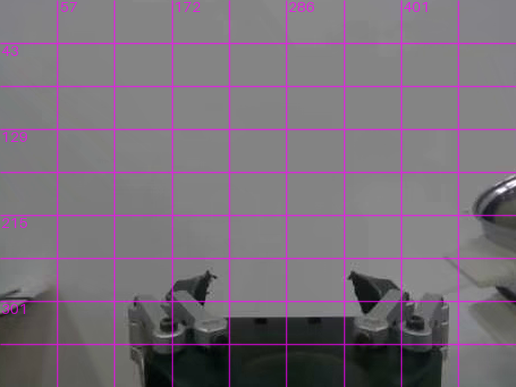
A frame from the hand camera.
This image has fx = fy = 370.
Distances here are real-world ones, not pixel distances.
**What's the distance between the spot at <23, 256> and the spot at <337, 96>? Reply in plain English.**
I'd say 647 mm.

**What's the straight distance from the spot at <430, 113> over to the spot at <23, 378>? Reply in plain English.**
~927 mm

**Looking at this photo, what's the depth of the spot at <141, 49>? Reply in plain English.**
Around 636 mm.

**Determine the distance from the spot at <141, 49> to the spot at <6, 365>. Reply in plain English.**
671 mm or so.

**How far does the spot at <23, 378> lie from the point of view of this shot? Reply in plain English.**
I'd estimate 745 mm.

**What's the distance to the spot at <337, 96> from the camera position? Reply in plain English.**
Somewhere near 638 mm.

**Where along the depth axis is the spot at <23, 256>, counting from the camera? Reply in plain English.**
The spot at <23, 256> sits about 701 mm away.

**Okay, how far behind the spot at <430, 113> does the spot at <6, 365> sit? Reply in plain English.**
That's about 104 mm.

